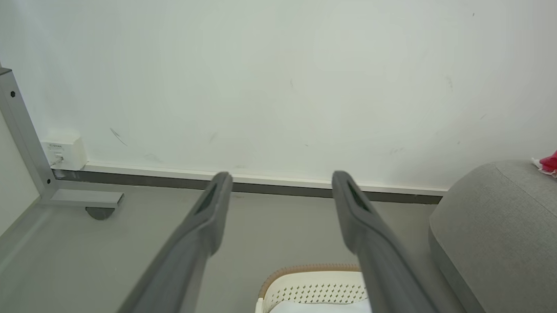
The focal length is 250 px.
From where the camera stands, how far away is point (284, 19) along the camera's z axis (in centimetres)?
57.3

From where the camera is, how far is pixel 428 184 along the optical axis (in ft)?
2.885

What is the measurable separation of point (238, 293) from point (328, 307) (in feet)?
0.650

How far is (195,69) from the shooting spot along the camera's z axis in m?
0.621

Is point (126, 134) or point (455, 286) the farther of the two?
point (126, 134)

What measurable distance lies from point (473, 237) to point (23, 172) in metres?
1.008

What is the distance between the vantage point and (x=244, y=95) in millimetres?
665

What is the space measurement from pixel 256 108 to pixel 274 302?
1.534 ft

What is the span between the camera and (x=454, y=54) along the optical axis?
638 millimetres

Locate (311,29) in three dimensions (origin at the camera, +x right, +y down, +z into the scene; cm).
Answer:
(7.8, -29.8, 58.8)

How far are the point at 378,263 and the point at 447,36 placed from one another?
0.749 m

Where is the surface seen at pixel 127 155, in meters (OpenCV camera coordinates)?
(-0.455, -0.004, 0.740)

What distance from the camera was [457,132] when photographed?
0.768 meters

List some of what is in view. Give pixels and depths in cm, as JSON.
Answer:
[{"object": "basket", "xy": [306, 286], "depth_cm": 48.5}, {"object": "seat", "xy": [511, 230], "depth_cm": 45.6}]

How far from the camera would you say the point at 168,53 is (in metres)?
0.596

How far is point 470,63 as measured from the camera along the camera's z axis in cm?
65.3

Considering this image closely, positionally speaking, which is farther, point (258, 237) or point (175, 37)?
point (258, 237)
